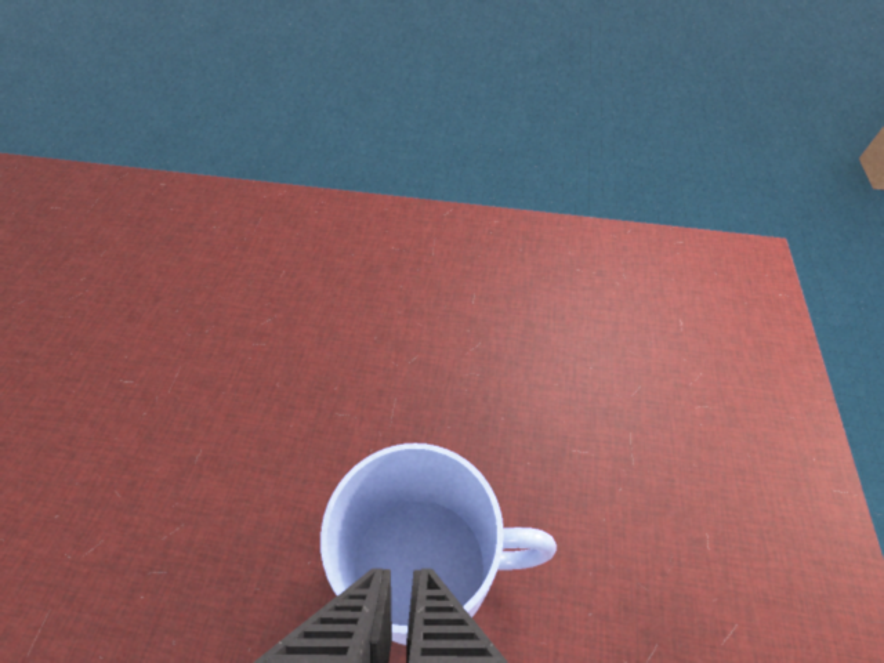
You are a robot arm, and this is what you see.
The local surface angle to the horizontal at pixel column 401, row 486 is 89°.
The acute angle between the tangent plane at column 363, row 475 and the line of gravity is 1°.
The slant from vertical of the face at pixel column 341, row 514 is 1°.
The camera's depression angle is 55°.
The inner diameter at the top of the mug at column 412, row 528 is 8.6cm.
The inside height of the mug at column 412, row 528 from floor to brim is 8.9cm.
